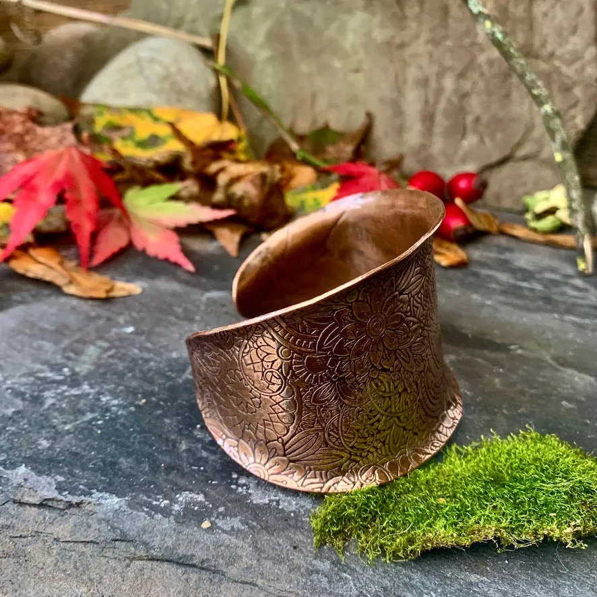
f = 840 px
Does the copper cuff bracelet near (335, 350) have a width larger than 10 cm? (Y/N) N
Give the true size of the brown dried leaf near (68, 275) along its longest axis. approximately 4.0 cm
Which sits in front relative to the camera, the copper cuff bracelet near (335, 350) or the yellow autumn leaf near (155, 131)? the copper cuff bracelet
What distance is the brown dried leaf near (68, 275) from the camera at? approximately 24.8 cm
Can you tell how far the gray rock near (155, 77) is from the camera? approximately 30.0 cm
